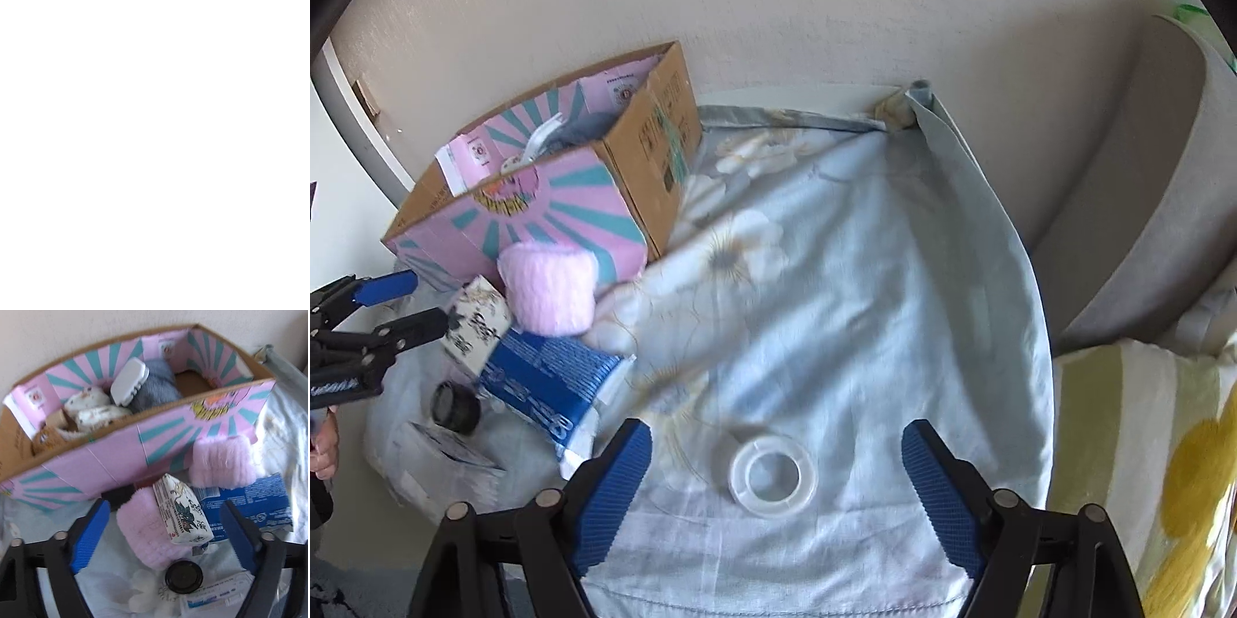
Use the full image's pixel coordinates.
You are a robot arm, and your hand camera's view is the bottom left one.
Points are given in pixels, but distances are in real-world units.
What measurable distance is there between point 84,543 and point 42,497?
0.124 metres

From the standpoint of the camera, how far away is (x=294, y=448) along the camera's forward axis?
0.771ft

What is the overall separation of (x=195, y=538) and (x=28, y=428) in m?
0.263

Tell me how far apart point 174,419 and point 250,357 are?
0.445 feet

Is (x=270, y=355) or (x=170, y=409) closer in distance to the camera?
(x=170, y=409)

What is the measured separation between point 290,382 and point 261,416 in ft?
0.461

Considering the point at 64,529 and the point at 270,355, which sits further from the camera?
the point at 270,355

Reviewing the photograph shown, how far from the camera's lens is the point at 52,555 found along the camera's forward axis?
0.059m

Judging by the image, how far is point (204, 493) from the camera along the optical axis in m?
0.167

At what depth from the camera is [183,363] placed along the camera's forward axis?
26.2cm

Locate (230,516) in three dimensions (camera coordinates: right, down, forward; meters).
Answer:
(0.045, 0.031, 0.091)

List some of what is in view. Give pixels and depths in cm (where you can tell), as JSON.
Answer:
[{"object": "white printed packet", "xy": [182, 512], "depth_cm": 13.5}, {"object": "white case", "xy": [130, 381], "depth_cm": 19.6}, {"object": "blue carton", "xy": [249, 500], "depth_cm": 15.6}, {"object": "white paper pack", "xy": [215, 598]}, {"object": "black round lid", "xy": [184, 576], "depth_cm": 14.2}]

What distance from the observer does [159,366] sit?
0.705ft

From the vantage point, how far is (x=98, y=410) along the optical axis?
0.206m

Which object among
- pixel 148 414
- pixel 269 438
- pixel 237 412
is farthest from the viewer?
pixel 269 438

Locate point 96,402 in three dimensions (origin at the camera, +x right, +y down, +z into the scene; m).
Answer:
(-0.084, -0.089, 0.227)

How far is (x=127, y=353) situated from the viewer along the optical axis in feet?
0.701

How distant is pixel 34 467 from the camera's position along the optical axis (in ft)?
0.376
